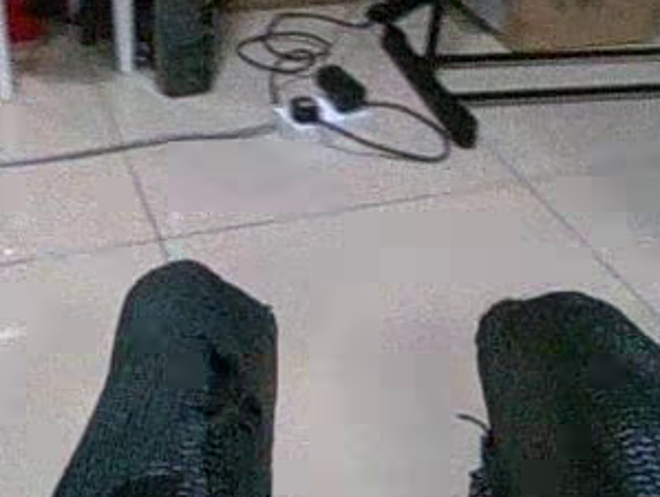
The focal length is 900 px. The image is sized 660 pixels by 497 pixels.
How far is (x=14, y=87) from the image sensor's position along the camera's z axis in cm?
138.7

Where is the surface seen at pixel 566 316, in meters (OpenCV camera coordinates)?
(0.022, 0.007, 0.086)

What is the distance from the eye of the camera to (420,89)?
1.45 metres

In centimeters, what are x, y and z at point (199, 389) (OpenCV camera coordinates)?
(-1.0, 1.1, 7.1)

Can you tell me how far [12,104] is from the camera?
135.0 cm

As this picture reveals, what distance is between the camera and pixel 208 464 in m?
0.06

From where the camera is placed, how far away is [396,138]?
135.6 cm

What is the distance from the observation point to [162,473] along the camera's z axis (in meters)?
0.06

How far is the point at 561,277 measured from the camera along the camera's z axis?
113.1 cm

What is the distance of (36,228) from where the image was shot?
112.8 cm

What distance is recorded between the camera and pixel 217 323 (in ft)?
0.27
